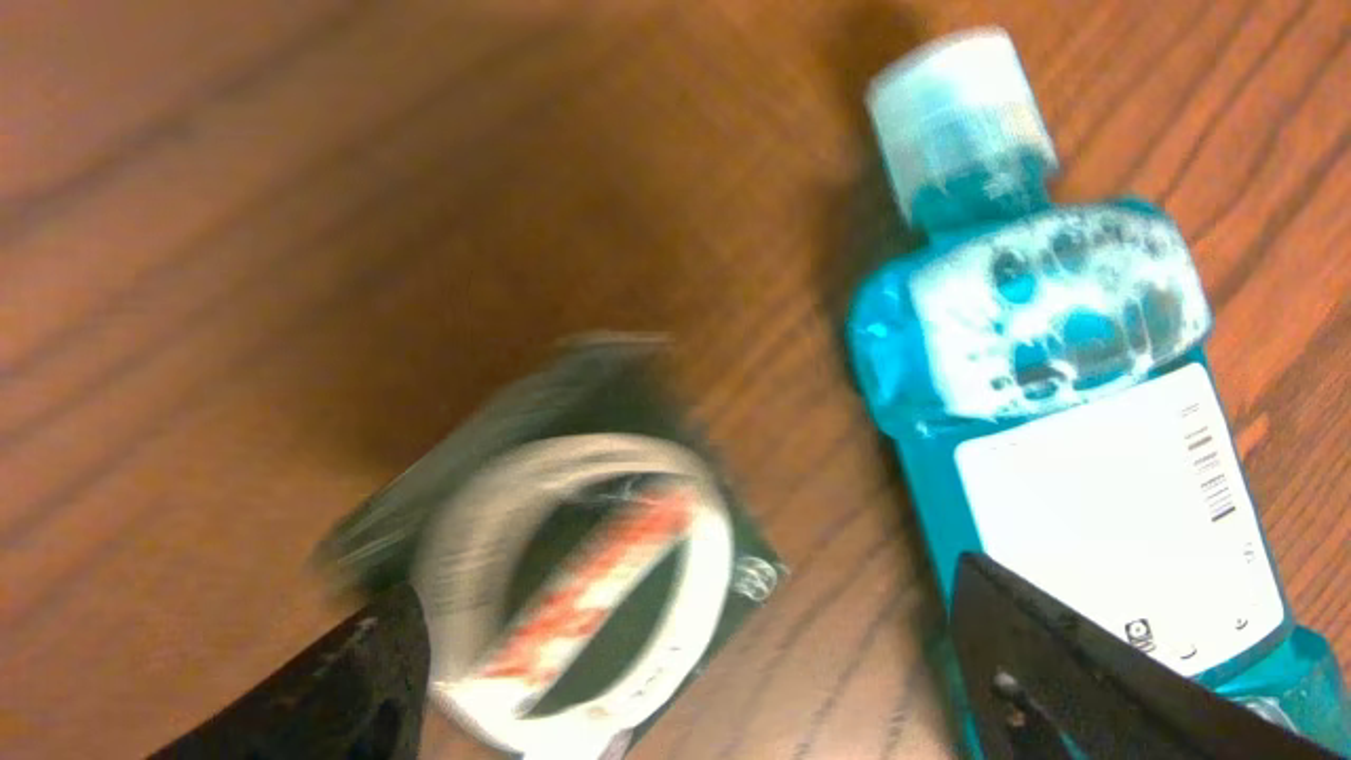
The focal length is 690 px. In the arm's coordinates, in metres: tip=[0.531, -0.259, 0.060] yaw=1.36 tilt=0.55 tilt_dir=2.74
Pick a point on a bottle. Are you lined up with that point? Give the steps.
Bottle: at (1029, 328)
Where the gripper would land: (638, 559)
Offset right in the image ≈ 0.073 m
Offset up in the image ≈ 0.048 m
Image right, in the arm's axes = (cos(yaw), sin(yaw)) = (cos(1.36), sin(1.36)) = (0.209, 0.978)
Image up, in the arm's axes = (-sin(yaw), cos(yaw)) = (-0.978, 0.209)
Move = offset right × image right + offset up × image up = 0.073 × (0.209, 0.978) + 0.048 × (-0.978, 0.209) = (-0.032, 0.081) m
Goal = tip + move = (0.531, -0.259) + (-0.032, 0.081) = (0.499, -0.178) m
Length of the move = √((-0.032)² + 0.081²) = 0.087 m
Lined up (within 0.02 m)? 0.087 ≥ 0.02, so no
